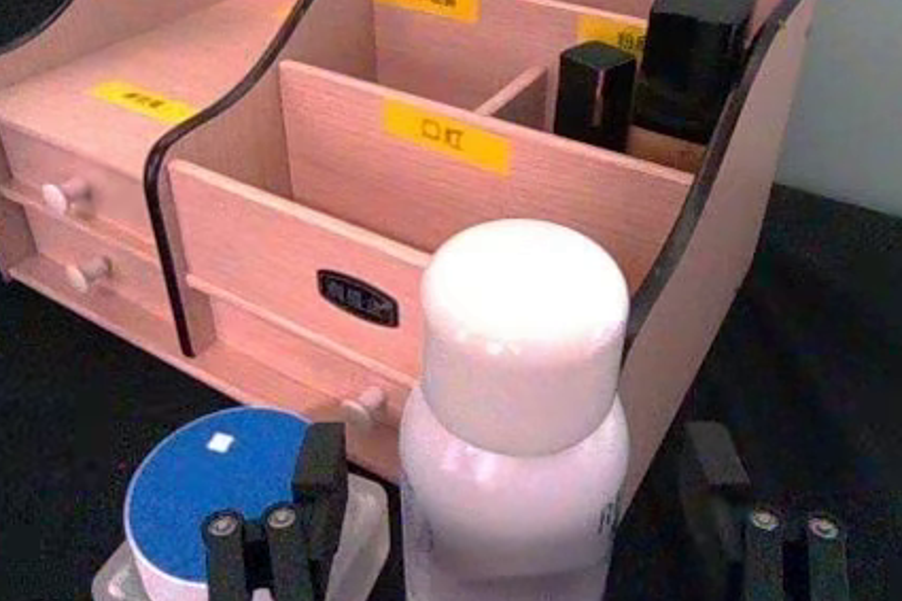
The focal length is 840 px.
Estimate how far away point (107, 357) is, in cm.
32.4
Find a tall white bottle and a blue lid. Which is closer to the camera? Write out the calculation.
Tall white bottle: pixel (512, 423), depth: about 13.4 cm
Blue lid: pixel (234, 459), depth: about 21.7 cm
Compare the depths: 13.4 < 21.7
Closer to the camera: tall white bottle
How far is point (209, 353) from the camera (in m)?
0.319
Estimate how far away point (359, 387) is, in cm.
28.5
